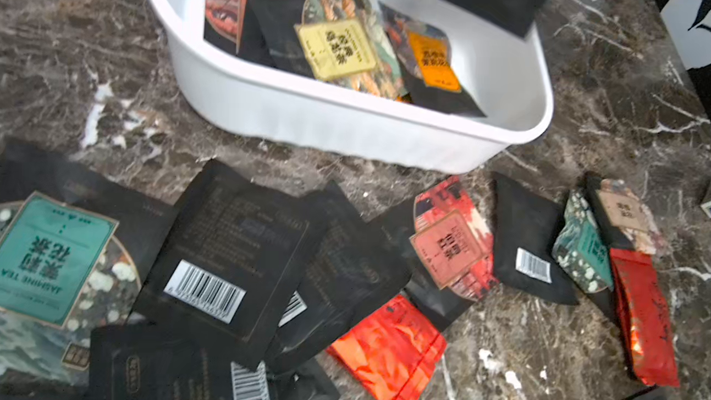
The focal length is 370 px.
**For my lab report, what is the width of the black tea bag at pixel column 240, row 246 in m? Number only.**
0.068

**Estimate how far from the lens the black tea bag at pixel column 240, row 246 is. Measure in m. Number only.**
0.190

